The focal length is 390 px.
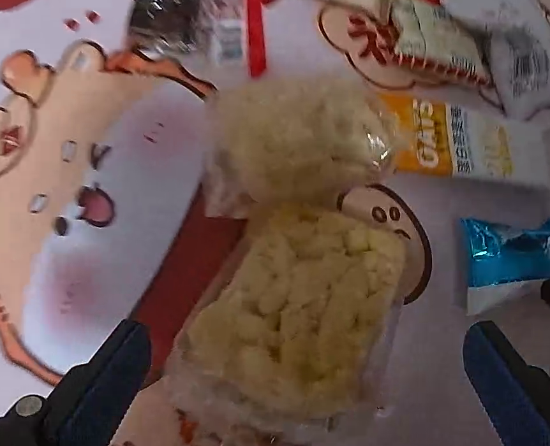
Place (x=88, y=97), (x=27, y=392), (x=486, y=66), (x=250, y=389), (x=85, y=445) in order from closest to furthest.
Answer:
(x=85, y=445), (x=250, y=389), (x=27, y=392), (x=88, y=97), (x=486, y=66)

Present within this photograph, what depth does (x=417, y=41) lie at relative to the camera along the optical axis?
0.204 meters

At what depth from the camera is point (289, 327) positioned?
127 millimetres

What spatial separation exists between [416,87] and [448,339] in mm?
149

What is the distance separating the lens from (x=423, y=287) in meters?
0.192

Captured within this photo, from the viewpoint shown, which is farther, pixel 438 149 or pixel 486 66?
pixel 486 66

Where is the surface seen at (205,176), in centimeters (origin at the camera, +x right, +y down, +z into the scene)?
(-3.5, -2.3, 19.4)

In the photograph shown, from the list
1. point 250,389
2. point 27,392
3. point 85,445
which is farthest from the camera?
point 27,392

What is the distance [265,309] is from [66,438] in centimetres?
8.1

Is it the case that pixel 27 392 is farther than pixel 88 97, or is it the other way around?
pixel 88 97

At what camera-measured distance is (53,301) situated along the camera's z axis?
173 mm

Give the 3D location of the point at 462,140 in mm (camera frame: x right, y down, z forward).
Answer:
(100, -44, 191)

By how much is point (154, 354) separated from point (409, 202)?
0.151 metres

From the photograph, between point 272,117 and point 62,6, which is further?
point 62,6

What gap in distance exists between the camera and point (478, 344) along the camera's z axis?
9.9cm

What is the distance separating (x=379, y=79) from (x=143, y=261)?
167 millimetres

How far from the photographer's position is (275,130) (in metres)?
0.161

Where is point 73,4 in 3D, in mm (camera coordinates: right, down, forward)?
(-141, -148, 212)

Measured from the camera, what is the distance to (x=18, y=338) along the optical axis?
16.6 cm

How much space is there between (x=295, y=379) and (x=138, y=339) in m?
0.049

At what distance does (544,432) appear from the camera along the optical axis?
58 mm

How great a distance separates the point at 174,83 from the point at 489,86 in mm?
203

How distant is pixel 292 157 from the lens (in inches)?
6.23
